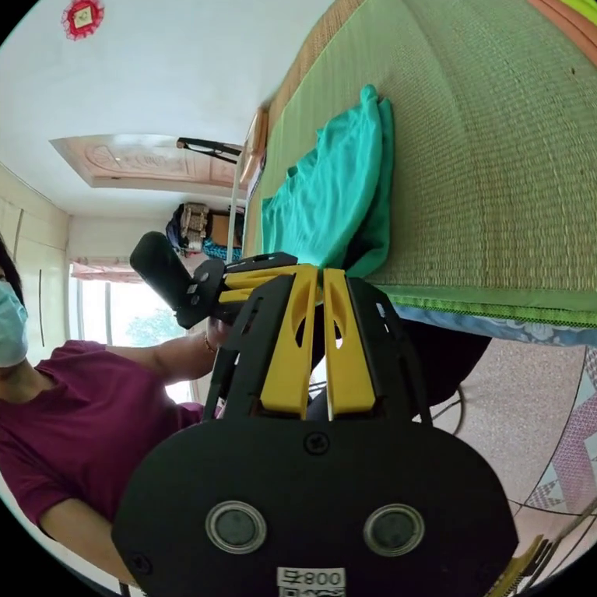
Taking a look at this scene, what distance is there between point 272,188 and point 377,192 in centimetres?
80.4

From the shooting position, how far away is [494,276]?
0.160 meters

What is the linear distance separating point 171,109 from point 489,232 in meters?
1.916

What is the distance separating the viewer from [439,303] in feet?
0.743

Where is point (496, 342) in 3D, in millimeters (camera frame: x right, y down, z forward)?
(744, 190, 608)

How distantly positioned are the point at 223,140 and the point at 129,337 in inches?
163.49

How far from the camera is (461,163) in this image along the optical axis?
0.177 m

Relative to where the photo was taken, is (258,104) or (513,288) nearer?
(513,288)

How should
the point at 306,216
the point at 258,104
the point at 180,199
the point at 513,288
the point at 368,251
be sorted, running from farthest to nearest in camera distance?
the point at 180,199 > the point at 258,104 > the point at 306,216 > the point at 368,251 > the point at 513,288

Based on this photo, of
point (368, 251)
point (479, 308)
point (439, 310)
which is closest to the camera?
point (479, 308)

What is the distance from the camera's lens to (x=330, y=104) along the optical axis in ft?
1.520

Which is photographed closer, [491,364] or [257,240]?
[491,364]

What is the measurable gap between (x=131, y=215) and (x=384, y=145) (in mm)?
4386

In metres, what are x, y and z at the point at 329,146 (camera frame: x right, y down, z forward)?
(0.068, -0.356, 0.431)

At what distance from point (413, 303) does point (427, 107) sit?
0.292 meters

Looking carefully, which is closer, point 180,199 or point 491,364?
point 491,364

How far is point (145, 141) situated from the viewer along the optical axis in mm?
1446

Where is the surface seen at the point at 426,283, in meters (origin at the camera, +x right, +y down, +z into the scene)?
(0.159, -0.016, 0.241)

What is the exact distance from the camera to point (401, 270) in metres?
0.282

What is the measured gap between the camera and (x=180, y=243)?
2852 mm

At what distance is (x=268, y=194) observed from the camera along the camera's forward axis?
1.044 m

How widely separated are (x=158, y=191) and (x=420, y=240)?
3314 mm

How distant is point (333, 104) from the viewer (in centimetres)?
44.5
